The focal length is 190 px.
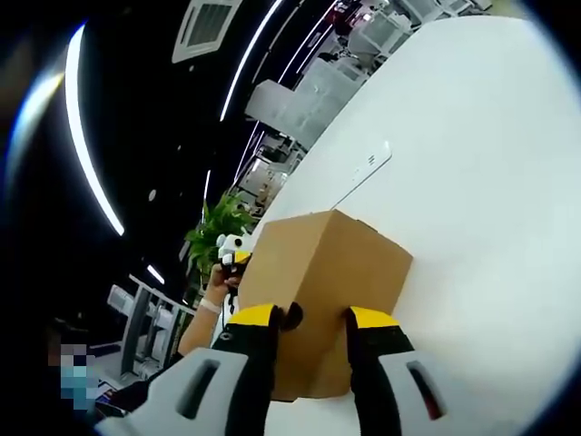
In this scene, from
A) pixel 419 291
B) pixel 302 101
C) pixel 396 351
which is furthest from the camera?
pixel 302 101

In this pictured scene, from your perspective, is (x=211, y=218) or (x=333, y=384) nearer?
(x=333, y=384)

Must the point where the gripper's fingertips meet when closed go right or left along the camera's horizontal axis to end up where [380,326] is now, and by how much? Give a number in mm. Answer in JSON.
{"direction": "right", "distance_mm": 28}

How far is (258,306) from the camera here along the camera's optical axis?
0.346 ft

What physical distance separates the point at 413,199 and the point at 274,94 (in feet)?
17.93

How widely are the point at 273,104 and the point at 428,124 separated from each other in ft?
17.52

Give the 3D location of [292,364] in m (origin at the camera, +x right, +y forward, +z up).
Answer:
(-0.007, 0.096, -0.090)

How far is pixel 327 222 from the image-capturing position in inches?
4.39

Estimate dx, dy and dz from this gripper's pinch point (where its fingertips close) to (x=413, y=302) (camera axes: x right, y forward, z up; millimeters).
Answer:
(79, 1, -11)

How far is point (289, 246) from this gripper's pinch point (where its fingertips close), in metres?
0.05

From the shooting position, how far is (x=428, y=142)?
0.603ft

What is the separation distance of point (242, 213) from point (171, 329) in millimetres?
2242

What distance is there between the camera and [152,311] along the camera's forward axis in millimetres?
2385

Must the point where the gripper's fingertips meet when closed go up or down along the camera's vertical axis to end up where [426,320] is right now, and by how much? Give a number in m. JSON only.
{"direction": "down", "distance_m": 0.019}

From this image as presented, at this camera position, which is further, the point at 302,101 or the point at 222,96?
the point at 222,96

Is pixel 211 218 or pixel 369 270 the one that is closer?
pixel 369 270

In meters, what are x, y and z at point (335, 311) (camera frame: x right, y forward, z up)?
(0.020, 0.109, -0.055)

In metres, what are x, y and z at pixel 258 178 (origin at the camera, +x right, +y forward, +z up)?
(-1.356, 5.484, 1.294)

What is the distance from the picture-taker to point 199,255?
686mm

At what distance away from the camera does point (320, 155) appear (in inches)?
25.27

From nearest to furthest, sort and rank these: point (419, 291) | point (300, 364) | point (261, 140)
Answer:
point (300, 364) < point (419, 291) < point (261, 140)

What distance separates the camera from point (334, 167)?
1.491 feet

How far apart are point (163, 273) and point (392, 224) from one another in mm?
5111

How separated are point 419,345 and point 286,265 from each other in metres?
0.12

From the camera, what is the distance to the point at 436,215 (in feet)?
0.47

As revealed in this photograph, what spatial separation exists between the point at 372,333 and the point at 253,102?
571.3 centimetres

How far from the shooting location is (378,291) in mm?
125
